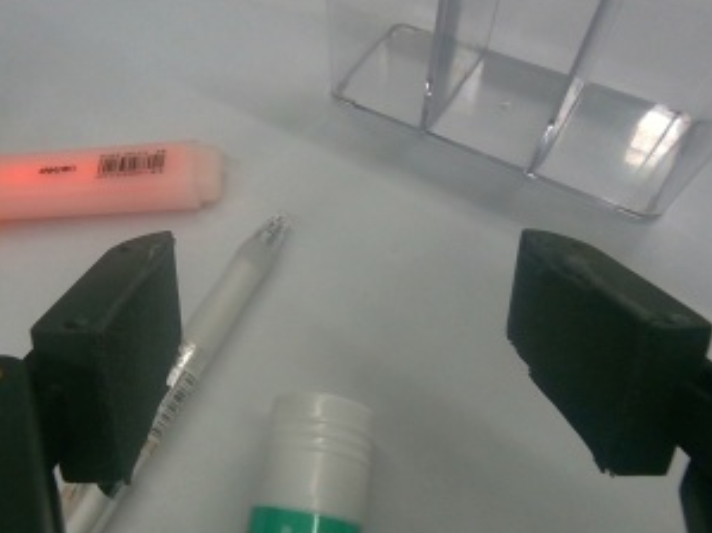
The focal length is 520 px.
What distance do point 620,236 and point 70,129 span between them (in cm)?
20.6

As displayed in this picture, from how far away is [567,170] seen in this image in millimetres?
178

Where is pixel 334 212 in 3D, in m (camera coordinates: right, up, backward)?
(-0.008, 0.018, -0.178)

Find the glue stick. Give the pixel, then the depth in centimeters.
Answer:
[310, 477], 11.0 centimeters

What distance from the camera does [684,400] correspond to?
7.5cm

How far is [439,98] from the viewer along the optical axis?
18.0 centimetres

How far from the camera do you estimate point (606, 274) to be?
8.5 centimetres

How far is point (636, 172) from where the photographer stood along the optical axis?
165 mm

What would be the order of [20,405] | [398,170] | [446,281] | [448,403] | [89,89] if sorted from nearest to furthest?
1. [20,405]
2. [448,403]
3. [446,281]
4. [398,170]
5. [89,89]

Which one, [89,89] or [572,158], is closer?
[572,158]

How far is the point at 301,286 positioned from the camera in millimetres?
162

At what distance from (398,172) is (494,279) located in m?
0.052

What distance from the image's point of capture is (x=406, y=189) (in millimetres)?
184

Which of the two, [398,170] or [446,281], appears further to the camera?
[398,170]

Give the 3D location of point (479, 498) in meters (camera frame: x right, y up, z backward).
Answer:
(0.030, -0.058, -0.131)

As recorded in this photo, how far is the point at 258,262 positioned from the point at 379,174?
0.057m

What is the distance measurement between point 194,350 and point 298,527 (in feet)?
0.200

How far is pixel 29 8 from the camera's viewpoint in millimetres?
243

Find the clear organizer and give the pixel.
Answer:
(565, 91)
